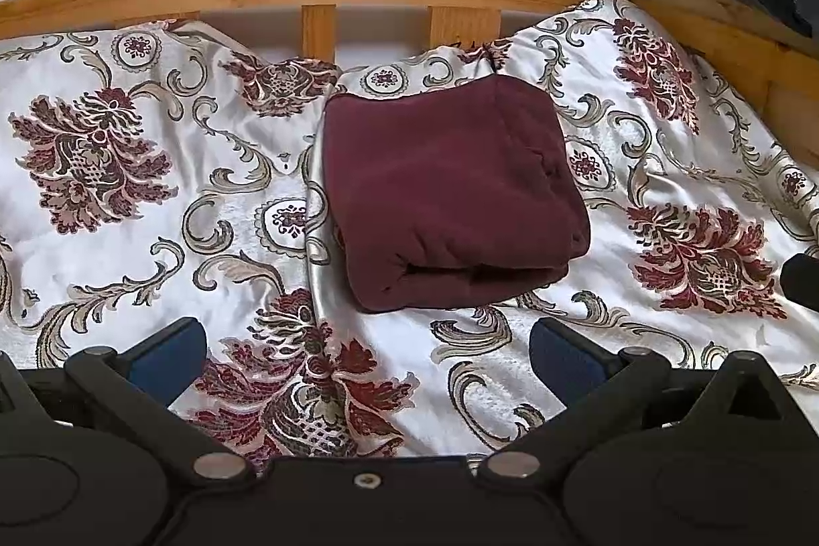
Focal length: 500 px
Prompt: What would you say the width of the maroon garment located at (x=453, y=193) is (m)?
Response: About 0.201 m.

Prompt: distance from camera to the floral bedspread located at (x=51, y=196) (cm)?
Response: About 35.7 cm.

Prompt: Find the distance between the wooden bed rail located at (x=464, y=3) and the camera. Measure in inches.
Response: About 27.7 in.

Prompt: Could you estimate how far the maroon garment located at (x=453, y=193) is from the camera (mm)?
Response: About 381 mm.

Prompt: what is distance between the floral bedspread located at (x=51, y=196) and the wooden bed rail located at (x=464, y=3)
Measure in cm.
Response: About 61.0 cm.

